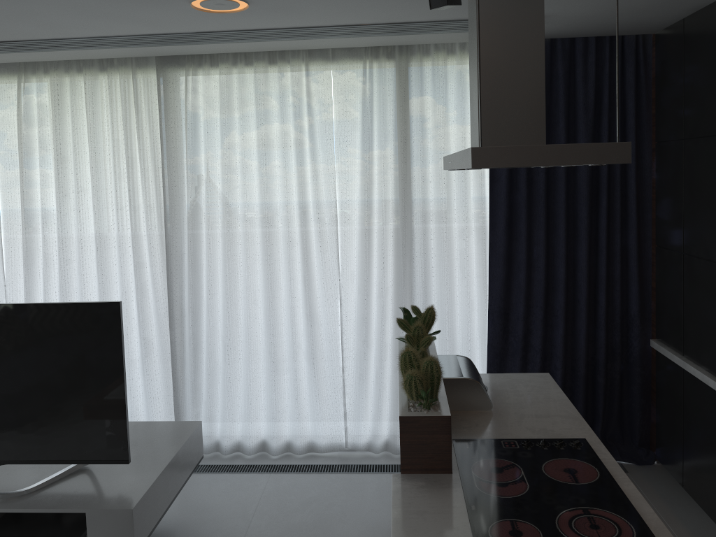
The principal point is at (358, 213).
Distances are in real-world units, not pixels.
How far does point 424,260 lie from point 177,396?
1.82 m

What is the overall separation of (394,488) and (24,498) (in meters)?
1.60

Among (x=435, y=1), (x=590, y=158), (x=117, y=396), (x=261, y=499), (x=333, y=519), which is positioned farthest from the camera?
(x=261, y=499)

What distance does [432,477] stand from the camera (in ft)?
6.88

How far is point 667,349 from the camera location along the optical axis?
3449 mm

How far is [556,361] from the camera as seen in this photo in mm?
3757

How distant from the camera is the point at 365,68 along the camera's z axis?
12.3 ft

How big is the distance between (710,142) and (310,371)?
2.58 meters

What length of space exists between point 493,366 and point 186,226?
212 cm

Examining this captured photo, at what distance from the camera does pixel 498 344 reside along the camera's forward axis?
378 centimetres

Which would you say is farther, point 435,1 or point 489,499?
point 435,1

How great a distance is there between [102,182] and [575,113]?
2978mm

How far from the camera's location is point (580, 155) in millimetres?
1738

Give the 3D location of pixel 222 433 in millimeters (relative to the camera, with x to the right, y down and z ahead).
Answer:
(-873, 1418, 3986)

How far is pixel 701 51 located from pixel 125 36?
2903mm

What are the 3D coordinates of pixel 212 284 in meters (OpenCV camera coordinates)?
(-0.92, 0.46, 3.93)

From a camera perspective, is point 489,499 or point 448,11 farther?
point 448,11

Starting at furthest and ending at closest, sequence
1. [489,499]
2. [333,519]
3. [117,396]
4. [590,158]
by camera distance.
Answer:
[333,519], [117,396], [489,499], [590,158]

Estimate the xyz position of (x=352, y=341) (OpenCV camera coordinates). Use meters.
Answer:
(-0.04, 0.81, 3.92)

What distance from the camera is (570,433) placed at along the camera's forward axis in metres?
2.40

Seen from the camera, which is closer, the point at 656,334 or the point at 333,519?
the point at 333,519

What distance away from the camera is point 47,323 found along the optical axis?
2622mm

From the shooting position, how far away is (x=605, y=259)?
12.0 ft
